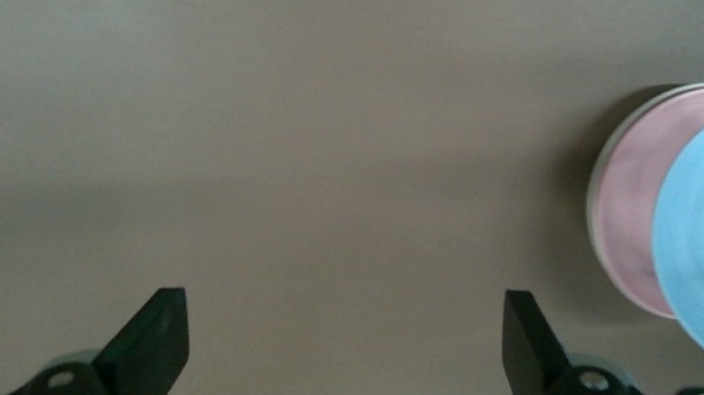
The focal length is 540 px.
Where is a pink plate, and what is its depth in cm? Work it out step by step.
Location: (631, 212)
Endpoints: (616, 285), (698, 84)
Span in the image = √((698 − 616)² + (285 − 84)²) = 217 px
Actual span ≈ 18.1 cm
Depth = focal length × actual span ÷ span in the image = 540 × 18.1 ÷ 217 = 45.0 cm
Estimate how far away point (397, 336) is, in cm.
47.8
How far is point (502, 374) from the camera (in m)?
0.492
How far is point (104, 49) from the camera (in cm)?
42.3
